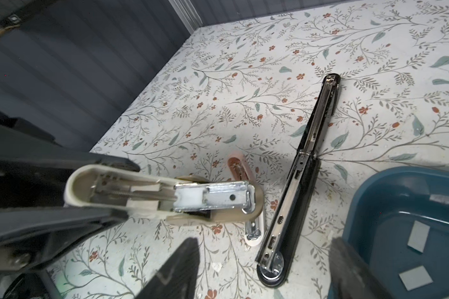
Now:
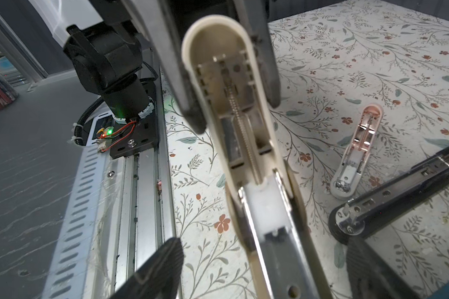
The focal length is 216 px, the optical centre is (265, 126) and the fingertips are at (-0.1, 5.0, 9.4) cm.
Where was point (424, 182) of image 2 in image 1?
[299, 183]
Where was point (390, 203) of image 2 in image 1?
[287, 224]
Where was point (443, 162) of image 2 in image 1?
[304, 154]
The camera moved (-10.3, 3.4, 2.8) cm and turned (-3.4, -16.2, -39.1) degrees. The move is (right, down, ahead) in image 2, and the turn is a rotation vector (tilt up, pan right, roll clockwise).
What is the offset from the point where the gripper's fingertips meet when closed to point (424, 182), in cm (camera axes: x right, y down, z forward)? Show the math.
In image 1: (299, 183)
Lens distortion: small
Without the rotation = (299, 183) rotated by (3.4, 16.2, 39.1) degrees = (317, 203)
Parallax in x = 317 - 424 = -107 px
Pixels from centre = 317 - 265 = 52 px
Depth = (focal length · move right - pixels from centre · move ahead) / parallax = (216 · (-10.3) - 52 · 2.8) / (-107) = (-2224.8 - 145.6) / (-107) = -2370.4 / (-107) = 22.2 cm
Right of the camera ≈ 16.4 cm
Down from the camera ≈ 5.4 cm
From the fingertips = (right, down, depth) - fingertips = (16.4, 5.4, 22.2) - (-0.1, 5.0, 9.4) = (16.5, 0.4, 12.8) cm
Between the fingers? no
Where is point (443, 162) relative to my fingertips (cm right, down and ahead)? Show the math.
In image 1: (304, 154)
Lens distortion: small
Without the rotation = (304, 154) rotated by (3.4, 16.2, 39.1) degrees = (341, 184)
Parallax in x = 341 - 443 = -102 px
Pixels from centre = 341 - 265 = 76 px
Depth = (focal length · move right - pixels from centre · move ahead) / parallax = (216 · (-10.3) - 76 · 2.8) / (-102) = (-2224.8 - 212.8) / (-102) = -2437.6 / (-102) = 23.9 cm
Right of the camera ≈ 19.9 cm
Down from the camera ≈ 3.8 cm
From the fingertips = (right, down, depth) - fingertips = (19.9, 3.8, 23.9) - (-0.1, 5.0, 9.4) = (20.0, -1.2, 14.5) cm
Between the fingers? no
